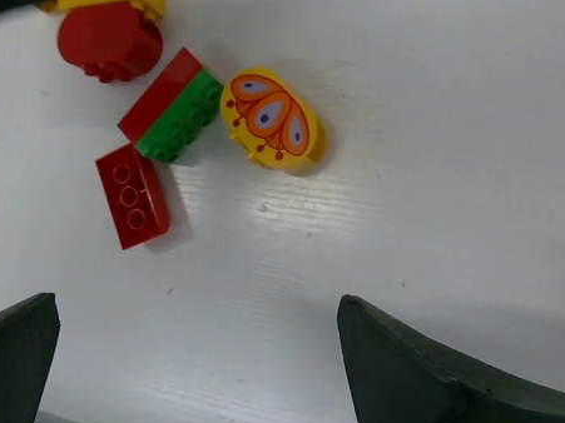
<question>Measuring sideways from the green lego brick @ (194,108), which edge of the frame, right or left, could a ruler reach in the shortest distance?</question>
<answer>Left</answer>
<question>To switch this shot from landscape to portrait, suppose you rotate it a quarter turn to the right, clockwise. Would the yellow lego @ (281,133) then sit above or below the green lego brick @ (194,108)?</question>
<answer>Below</answer>
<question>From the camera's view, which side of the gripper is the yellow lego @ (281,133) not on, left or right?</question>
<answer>Left</answer>
